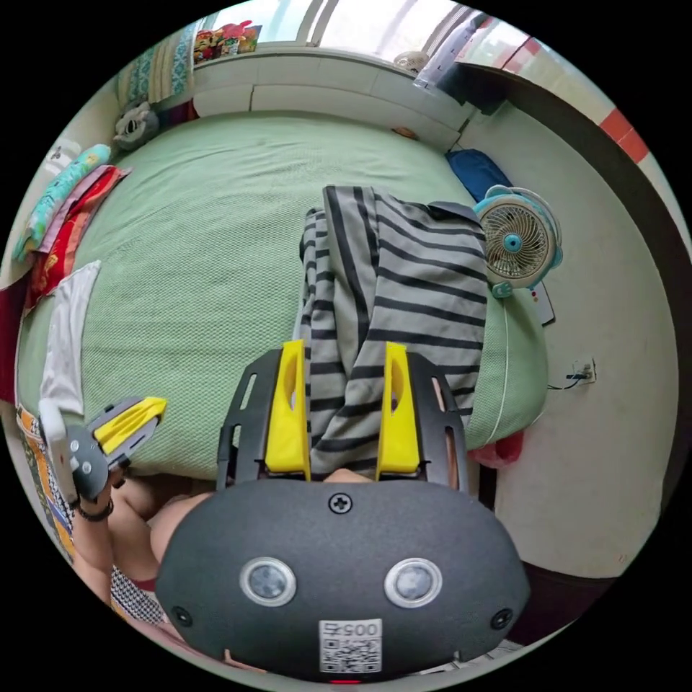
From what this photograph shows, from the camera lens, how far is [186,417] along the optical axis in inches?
9.10

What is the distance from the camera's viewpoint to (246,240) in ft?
1.035

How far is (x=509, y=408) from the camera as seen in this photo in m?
0.391

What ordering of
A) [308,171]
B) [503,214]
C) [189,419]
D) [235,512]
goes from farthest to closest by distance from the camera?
[308,171] > [503,214] > [189,419] > [235,512]

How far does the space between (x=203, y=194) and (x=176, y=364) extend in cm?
40.1

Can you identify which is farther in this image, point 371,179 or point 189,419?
point 371,179

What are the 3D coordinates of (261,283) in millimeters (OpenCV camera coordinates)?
(-145, -113, 306)

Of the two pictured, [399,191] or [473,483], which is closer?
[399,191]

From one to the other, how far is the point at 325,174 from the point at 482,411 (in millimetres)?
698

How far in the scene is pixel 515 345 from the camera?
1.409 feet

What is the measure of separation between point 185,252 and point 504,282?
2.347 ft

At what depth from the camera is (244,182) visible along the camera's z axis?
34.8 centimetres

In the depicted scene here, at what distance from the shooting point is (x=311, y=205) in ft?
1.208

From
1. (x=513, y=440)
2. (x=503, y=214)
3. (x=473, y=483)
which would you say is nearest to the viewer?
(x=503, y=214)

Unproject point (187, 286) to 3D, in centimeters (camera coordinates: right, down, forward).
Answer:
(-27.6, -11.1, 26.9)

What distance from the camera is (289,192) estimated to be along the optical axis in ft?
1.197

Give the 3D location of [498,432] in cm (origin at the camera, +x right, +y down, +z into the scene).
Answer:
(36.8, 19.9, 39.1)

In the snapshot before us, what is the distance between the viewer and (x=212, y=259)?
0.958 ft

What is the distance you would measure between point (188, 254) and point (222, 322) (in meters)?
0.169

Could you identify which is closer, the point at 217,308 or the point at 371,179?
the point at 217,308

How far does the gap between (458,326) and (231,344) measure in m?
0.316

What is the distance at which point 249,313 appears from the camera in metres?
0.293

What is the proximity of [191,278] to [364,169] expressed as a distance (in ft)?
1.865
